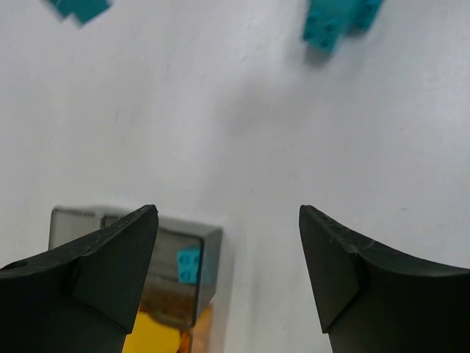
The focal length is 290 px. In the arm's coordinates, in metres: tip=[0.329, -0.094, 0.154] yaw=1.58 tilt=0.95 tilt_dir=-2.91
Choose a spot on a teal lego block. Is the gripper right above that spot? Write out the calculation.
Teal lego block: pixel (189, 255)
Going straight down, the gripper lands at: (273, 199)
Offset right in the image ~ -0.081 m
Offset up in the image ~ -0.055 m
Image right, in the arm's axes = (cos(yaw), sin(yaw)) = (cos(1.58), sin(1.58)) = (-0.009, 1.000)
Image up, in the arm's axes = (-sin(yaw), cos(yaw)) = (-1.000, -0.009)
Move = offset right * image right + offset up * image up = -0.081 * (-0.009, 1.000) + (-0.055) * (-1.000, -0.009) = (0.056, -0.081) m
Target = tip + move = (0.329, -0.094) + (0.056, -0.081) = (0.385, -0.175) m
Length of the move = sqrt(0.056**2 + (-0.081)**2) = 0.098 m
Lined up (within 0.02 m)? 0.098 >= 0.02, so no
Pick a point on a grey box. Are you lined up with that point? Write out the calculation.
Grey box: pixel (175, 303)
Going straight down, the gripper lands at: (273, 199)
Offset right in the image ~ -0.094 m
Offset up in the image ~ -0.102 m
Image right, in the arm's axes = (cos(yaw), sin(yaw)) = (cos(1.58), sin(1.58)) = (-0.009, 1.000)
Image up, in the arm's axes = (-sin(yaw), cos(yaw)) = (-1.000, -0.009)
Move = offset right * image right + offset up * image up = -0.094 * (-0.009, 1.000) + (-0.102) * (-1.000, -0.009) = (0.103, -0.093) m
Target = tip + move = (0.329, -0.094) + (0.103, -0.093) = (0.432, -0.187) m
Length of the move = sqrt(0.103**2 + (-0.093)**2) = 0.139 m
Lined up (within 0.02 m)? 0.139 >= 0.02, so no
